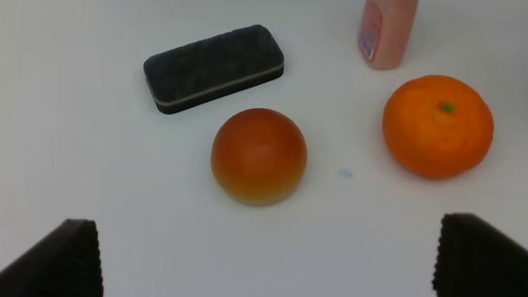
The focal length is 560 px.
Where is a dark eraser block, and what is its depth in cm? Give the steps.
Position in the image: (213, 68)
Edges: (150, 89), (278, 46)
Size in pixels = √((278 - 150)² + (89 - 46)²) = 135 px
Actual size ≈ 10.4 cm
Distance = focal length · actual size / size in pixels = 560 · 10.4 / 135 = 43.1 cm
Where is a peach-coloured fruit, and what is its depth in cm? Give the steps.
Position in the image: (259, 155)
Edges: (211, 150), (306, 162)
Size in pixels = √((306 - 211)² + (162 - 150)²) = 96 px
Actual size ≈ 6.0 cm
Distance = focal length · actual size / size in pixels = 560 · 6.0 / 96 = 35.0 cm
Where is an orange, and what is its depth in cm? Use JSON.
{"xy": [438, 124], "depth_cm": 35.1}
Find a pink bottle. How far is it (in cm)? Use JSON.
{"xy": [392, 13], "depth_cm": 38.7}
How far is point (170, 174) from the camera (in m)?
0.380
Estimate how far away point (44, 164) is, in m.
0.384
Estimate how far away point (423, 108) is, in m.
0.358
